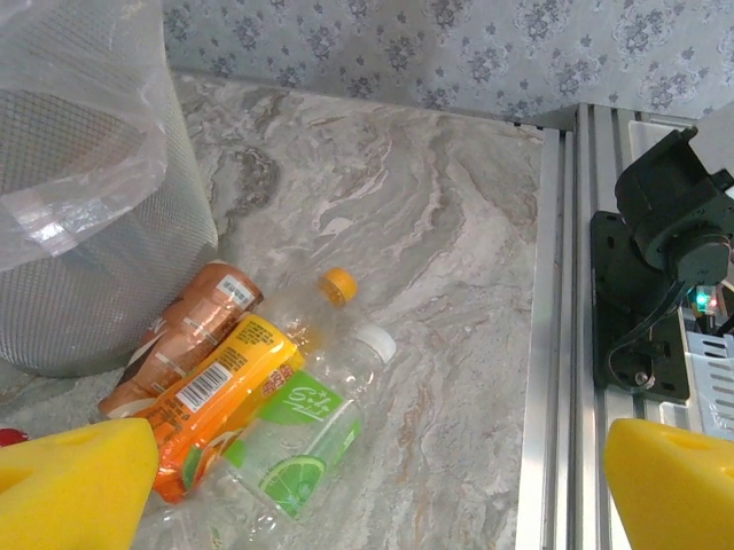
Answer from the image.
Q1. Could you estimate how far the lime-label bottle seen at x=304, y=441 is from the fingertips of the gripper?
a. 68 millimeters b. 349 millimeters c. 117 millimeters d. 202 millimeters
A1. d

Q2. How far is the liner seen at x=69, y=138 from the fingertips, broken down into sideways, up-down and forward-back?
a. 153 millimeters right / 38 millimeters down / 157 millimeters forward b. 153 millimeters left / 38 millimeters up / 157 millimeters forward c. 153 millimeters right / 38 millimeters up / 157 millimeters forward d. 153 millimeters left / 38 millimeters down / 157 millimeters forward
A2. b

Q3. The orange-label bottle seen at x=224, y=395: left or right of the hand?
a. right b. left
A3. b

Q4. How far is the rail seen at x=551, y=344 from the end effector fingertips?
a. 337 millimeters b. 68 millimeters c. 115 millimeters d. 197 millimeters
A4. a

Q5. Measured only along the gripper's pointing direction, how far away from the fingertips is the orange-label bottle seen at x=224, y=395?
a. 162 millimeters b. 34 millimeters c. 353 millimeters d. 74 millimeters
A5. a

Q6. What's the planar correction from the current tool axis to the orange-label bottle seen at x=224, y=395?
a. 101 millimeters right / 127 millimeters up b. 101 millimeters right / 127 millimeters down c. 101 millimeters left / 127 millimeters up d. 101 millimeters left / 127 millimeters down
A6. d

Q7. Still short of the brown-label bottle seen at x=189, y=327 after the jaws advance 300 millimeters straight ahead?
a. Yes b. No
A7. b

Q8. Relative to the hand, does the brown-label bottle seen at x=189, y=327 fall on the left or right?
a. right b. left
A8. b

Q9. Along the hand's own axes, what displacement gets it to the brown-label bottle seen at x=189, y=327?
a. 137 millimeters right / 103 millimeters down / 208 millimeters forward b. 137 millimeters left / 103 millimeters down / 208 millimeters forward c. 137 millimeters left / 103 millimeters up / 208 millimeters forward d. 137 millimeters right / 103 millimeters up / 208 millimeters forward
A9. b

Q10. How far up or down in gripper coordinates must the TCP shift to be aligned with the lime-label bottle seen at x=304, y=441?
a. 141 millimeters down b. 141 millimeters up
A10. a

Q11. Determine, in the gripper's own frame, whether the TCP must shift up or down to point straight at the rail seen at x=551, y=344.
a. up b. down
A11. b

